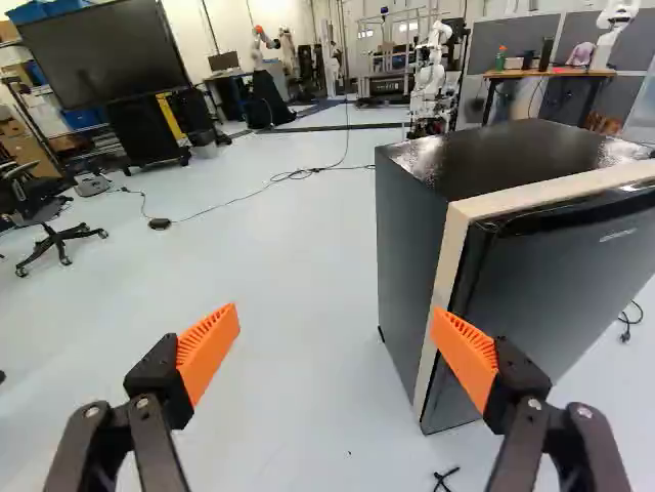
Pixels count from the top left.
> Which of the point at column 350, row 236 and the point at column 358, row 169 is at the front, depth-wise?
The point at column 350, row 236.
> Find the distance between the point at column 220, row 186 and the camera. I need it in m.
2.69 m.
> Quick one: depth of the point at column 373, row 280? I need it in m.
1.31 m.
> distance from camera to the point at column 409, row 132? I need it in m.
2.82 m.
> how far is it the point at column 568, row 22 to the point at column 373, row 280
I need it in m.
3.25 m.
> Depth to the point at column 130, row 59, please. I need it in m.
2.40 m.
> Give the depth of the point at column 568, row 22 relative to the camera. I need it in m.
2.20 m.
